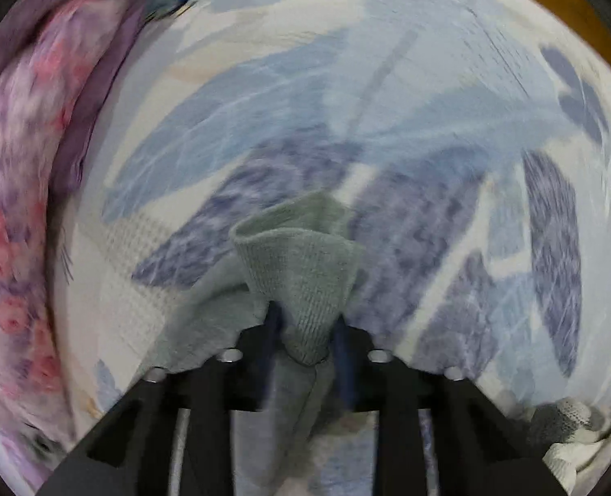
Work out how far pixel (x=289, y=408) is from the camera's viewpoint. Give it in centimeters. Roughly 12.8 centimeters
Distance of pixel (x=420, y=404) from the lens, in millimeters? Roughly 65 millimeters
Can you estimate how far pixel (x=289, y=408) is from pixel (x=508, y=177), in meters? Roughly 0.211 meters
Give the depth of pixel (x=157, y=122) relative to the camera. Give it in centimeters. Roughly 16.8 centimeters
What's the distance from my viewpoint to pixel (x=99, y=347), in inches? Roughly 6.3 inches
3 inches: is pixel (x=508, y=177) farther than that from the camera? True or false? True
